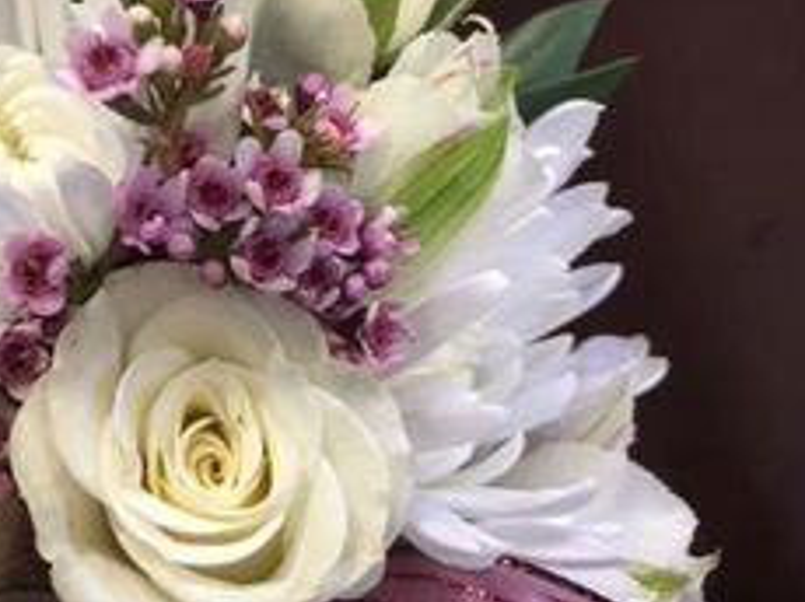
Q: Along the viewing direction, how far away is the white rose at [204, 460]? Answer in inches.
A: 12.0 inches
Q: Estimate how far pixel [351, 512] lies from the white rose at [204, 460] in the physical scene. Answer in inches.
A: 0.7 inches
Q: Does pixel [358, 166] sit beyond the 30 inches mark from the camera?
A: no
Q: Could you estimate how far pixel [463, 292] is from the camera? Answer in inches.
A: 12.3 inches
Q: If you measured straight from pixel [358, 166] to pixel [463, 292] with a ruler, what would you get? Answer in inches.
A: 0.7 inches
Q: If I'm looking through this camera, how far away is pixel [351, 512]? Answer in inches.
A: 11.8 inches
Q: Estimate the camera's range to pixel [225, 295]. Answer in inches.
A: 12.0 inches
